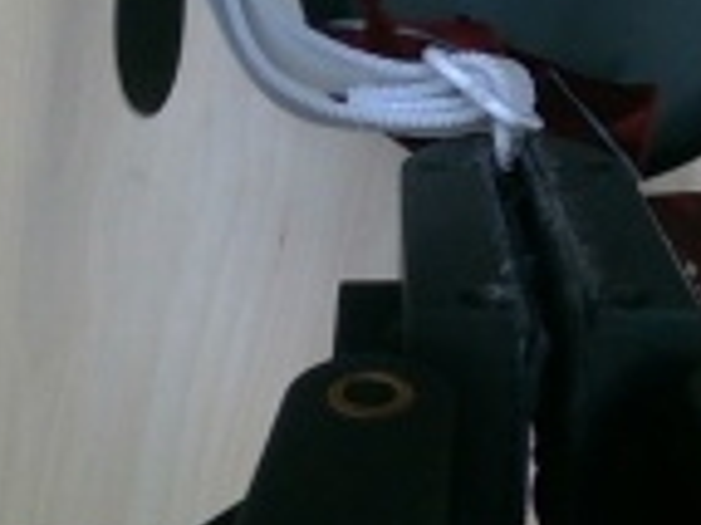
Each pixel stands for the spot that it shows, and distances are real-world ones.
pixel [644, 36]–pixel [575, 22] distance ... 2.0 centimeters
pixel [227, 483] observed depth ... 37.2 centimeters
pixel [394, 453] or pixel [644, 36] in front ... pixel [394, 453]
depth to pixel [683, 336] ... 7.7 centimeters
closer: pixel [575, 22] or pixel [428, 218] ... pixel [428, 218]
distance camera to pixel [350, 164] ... 33.4 centimeters
